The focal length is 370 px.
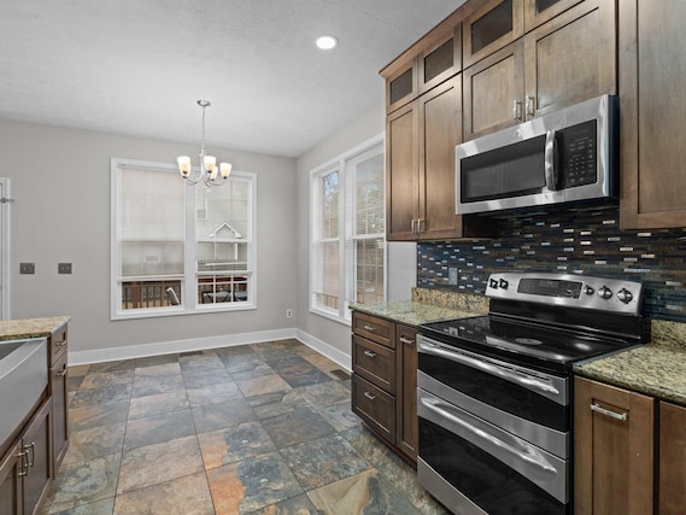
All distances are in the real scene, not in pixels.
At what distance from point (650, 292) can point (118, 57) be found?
11.5 ft

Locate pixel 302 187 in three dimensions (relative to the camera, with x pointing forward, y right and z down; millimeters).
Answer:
(5303, -584, -993)

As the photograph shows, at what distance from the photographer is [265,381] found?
12.0 feet

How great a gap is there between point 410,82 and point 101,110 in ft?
10.0

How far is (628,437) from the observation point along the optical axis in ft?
3.88

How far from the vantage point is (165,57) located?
2674 millimetres

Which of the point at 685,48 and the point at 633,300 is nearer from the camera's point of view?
the point at 685,48

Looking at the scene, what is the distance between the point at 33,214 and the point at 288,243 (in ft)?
9.76

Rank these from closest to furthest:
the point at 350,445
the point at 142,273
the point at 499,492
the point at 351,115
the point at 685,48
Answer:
the point at 685,48
the point at 499,492
the point at 350,445
the point at 351,115
the point at 142,273

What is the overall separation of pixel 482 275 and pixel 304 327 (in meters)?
3.25

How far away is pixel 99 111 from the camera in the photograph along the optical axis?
3.68 metres

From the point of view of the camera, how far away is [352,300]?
413 centimetres

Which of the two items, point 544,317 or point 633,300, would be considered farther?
point 544,317

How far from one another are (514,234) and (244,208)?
3876 mm

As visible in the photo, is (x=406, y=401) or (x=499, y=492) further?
(x=406, y=401)

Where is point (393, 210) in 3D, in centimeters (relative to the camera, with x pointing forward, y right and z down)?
(271, 36, -34)

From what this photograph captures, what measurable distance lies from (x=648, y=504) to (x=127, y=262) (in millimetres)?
4989

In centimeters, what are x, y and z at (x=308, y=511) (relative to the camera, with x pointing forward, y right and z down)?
(187, -18, 127)

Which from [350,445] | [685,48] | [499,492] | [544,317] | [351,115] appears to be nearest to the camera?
[685,48]

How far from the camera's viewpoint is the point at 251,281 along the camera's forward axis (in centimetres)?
529

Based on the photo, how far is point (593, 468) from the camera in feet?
4.20

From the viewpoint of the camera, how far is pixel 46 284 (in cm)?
408

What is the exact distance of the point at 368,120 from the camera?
12.3 ft
